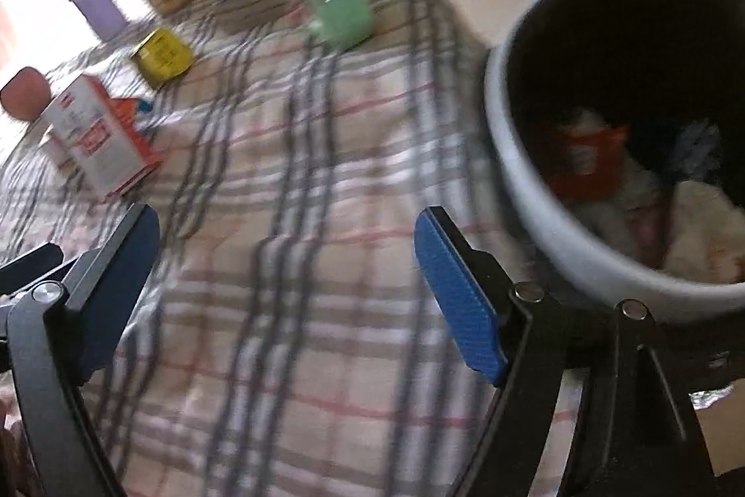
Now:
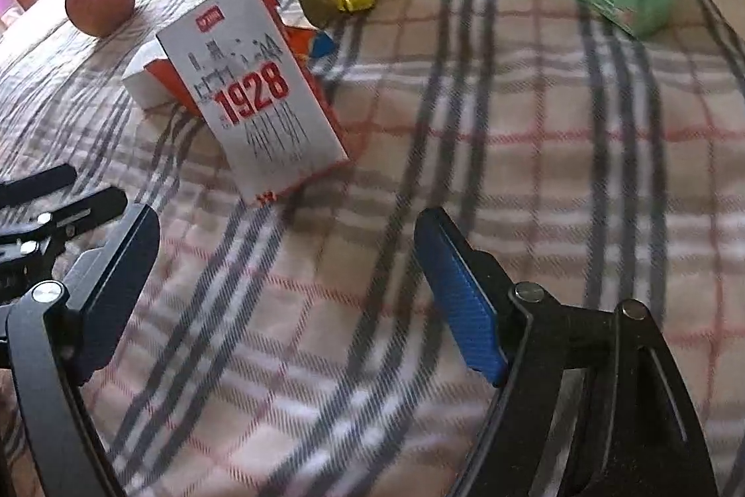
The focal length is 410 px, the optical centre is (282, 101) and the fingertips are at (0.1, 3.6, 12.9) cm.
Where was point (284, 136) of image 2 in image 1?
[113, 159]
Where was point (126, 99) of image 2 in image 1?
[46, 162]
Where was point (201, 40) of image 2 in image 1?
[64, 113]
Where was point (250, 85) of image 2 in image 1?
[92, 134]
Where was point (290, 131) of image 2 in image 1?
[115, 156]
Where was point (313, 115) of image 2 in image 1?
[123, 146]
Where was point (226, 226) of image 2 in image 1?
[102, 222]
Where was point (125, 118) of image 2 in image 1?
[46, 174]
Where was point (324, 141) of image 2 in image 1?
[133, 159]
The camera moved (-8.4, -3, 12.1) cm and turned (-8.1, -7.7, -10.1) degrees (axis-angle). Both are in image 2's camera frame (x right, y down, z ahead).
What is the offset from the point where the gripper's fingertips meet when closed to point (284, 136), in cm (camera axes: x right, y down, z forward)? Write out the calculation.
Same point in image 1: (113, 159)
Lens distortion: too large to triangulate
Estimated depth ≈ 16.0 cm
Right of the camera = (x - centre x) · depth / focal length = (284 - 282) · 16.0 / 410 = 0.1 cm
Down from the camera = (y - centre y) · depth / focal length = (136 - 101) · 16.0 / 410 = 1.4 cm
From the fingertips = (right, down, depth) - fingertips = (0.1, 1.4, 16.0) - (0.1, 3.6, 12.9) = (0.0, -2.2, 3.1) cm
Would closing now pinch that exact spot? no
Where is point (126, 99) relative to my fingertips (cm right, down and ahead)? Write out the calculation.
Same point in image 1: (46, 162)
Lens distortion: too large to triangulate
Estimated depth ≈ 30.3 cm
Right of the camera ≈ -12.2 cm
Down from the camera ≈ -0.1 cm
From the fingertips = (right, down, depth) - fingertips = (-12.2, -0.1, 30.3) - (0.1, 3.6, 12.9) = (-12.3, -3.7, 17.4) cm
Would closing now pinch that exact spot? no
